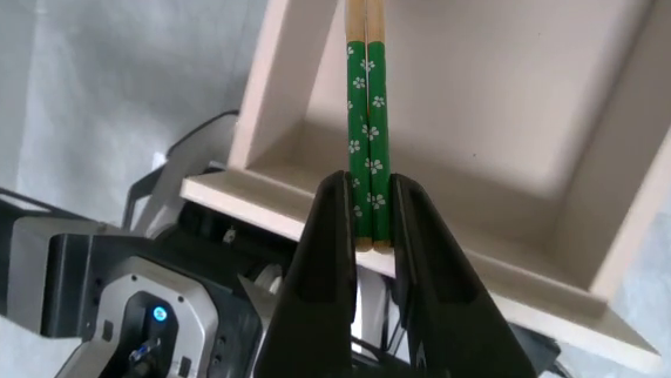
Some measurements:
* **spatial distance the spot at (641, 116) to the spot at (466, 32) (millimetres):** 193
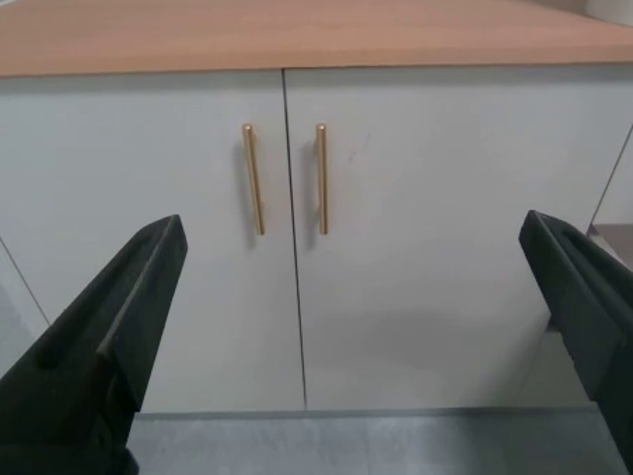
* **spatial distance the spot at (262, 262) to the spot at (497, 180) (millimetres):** 332
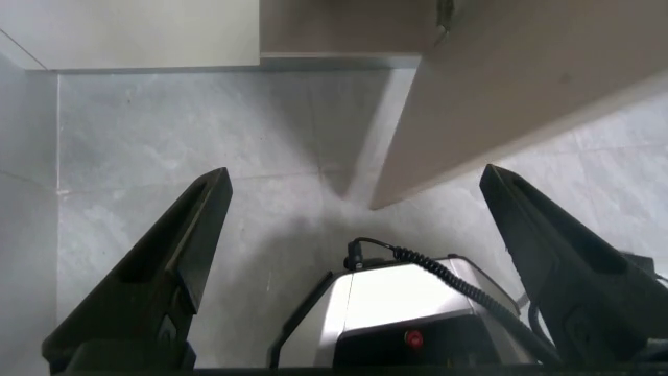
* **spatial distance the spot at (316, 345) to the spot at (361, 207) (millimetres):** 387
